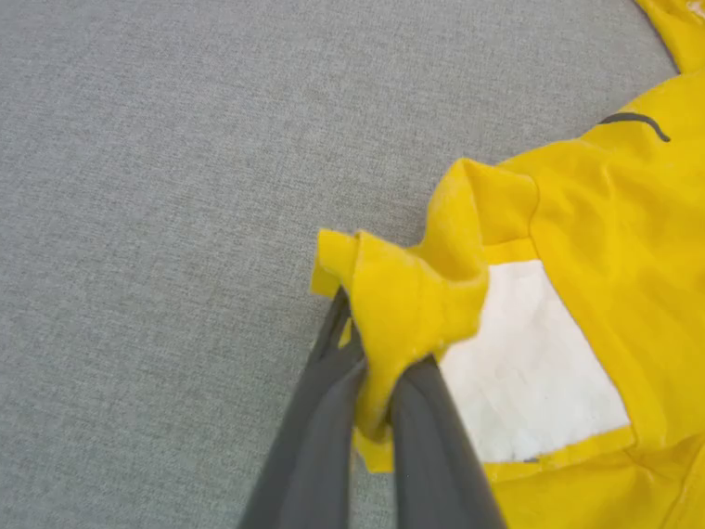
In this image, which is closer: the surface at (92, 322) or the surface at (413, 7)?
The surface at (92, 322)

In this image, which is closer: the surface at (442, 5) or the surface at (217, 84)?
The surface at (217, 84)

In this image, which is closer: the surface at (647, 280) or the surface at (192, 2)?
The surface at (647, 280)

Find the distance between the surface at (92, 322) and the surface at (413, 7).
Around 225 mm

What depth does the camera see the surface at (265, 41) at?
Around 231 mm

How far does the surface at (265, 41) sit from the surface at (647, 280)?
Around 207 mm

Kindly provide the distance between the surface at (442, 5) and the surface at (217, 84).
Around 135 mm

